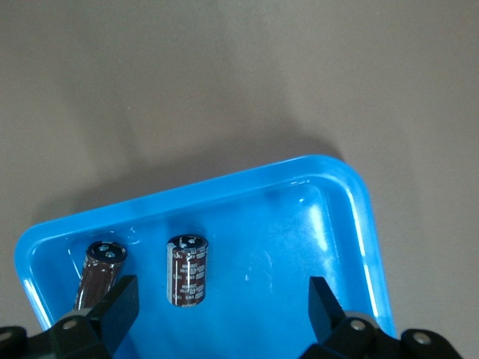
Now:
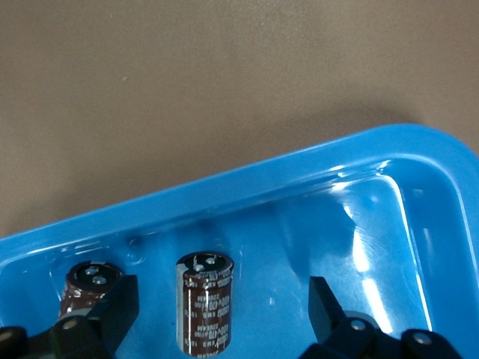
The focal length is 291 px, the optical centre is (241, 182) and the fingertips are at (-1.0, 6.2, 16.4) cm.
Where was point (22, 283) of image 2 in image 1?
[49, 256]
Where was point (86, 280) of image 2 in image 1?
[101, 254]
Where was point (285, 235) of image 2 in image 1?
[244, 224]
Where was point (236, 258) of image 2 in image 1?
[210, 239]
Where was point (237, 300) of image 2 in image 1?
[210, 268]
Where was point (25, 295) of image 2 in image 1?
[52, 265]
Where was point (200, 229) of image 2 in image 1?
[184, 219]
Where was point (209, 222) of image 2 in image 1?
[191, 214]
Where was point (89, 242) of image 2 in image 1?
[99, 228]
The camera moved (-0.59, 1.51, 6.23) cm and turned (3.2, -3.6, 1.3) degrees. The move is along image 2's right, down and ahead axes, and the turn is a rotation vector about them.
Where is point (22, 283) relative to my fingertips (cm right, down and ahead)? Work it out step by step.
In image 1: (49, 256)
Lens distortion: small
With the camera's turn undone = (49, 256) rotated by (-3.2, 3.6, -1.3) degrees = (73, 274)
Disparity in x = 73 - 22 = 51 px
Pixels from centre = 73 - 241 = -168 px
Depth = (focal length · move right - pixels from centre · move ahead) / disparity = (291 · (-0.59) - (-168) · 6.23) / 51 = (-171.69 - (-1046.64)) / 51 = 874.95 / 51 = 17.2 cm
Right of the camera ≈ -13.1 cm
Down from the camera ≈ 6.1 cm
Offset = (right, down, depth) - fingertips = (-13.1, 6.1, 17.2) - (-1.0, 6.2, 16.4) = (-12.1, -0.1, 0.8) cm
If I closed now, would that point be between the fingertips? no
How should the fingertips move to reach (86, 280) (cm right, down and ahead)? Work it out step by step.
In image 1: (101, 254)
Lens distortion: small
With the camera's turn undone = (101, 254) rotated by (-3.2, 3.6, -1.3) degrees = (123, 272)
Disparity in x = 123 - 86 = 37 px
Pixels from centre = 123 - 241 = -118 px
Depth = (focal length · move right - pixels from centre · move ahead) / disparity = (291 · (-0.59) - (-118) · 6.23) / 37 = (-171.69 - (-735.14)) / 37 = 563.45 / 37 = 15.2 cm
Right of the camera = (x - centre x) · depth / focal length = (86 - 241) · 15.2 / 291 = -8.1 cm
Down from the camera = (y - centre y) · depth / focal length = (280 - 182) · 15.2 / 291 = 5.1 cm
Offset = (right, down, depth) - fingertips = (-8.1, 5.1, 15.2) - (-1.0, 6.2, 16.4) = (-7.1, -1.1, -1.2) cm
If I closed now, would that point be between the fingertips? no
